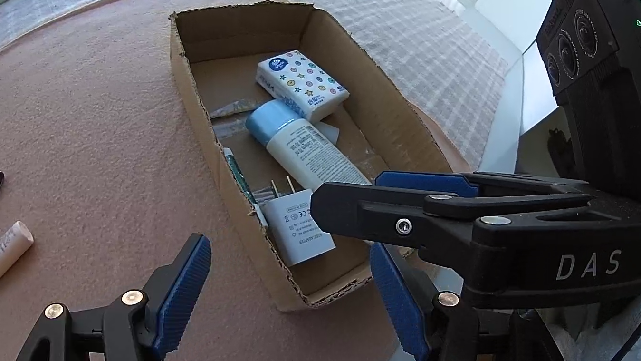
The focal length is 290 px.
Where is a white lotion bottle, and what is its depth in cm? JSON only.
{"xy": [288, 135], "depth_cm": 22.6}
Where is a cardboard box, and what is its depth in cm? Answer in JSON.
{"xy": [216, 45], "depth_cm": 27.8}
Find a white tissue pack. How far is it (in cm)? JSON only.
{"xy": [290, 77], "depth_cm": 25.8}
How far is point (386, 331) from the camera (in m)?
0.199
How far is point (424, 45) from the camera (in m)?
0.495
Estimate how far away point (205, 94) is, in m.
0.261
